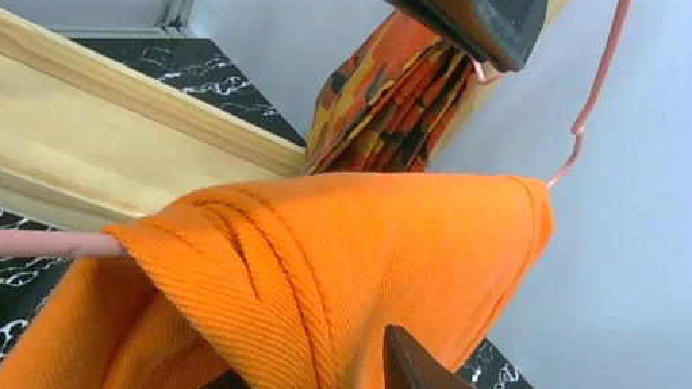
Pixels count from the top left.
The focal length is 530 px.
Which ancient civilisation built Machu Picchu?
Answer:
The Inca
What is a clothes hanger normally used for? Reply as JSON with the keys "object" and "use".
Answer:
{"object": "clothes hanger", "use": "hanging up clothes"}
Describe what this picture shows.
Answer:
A plain orange cloth is draped over a pink hanger, with a folded camouflage-patterned cloth, pale wood, a black marbled surface and a light grey wall behind it.
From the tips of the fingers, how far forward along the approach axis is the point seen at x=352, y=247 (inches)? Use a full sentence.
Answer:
The approach depth from the fingertips to the point seen at x=352, y=247 is about 0.5 inches.
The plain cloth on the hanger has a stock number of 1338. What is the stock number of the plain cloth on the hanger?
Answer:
1338
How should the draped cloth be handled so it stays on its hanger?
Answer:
Lift the hanger gently and keep it level.
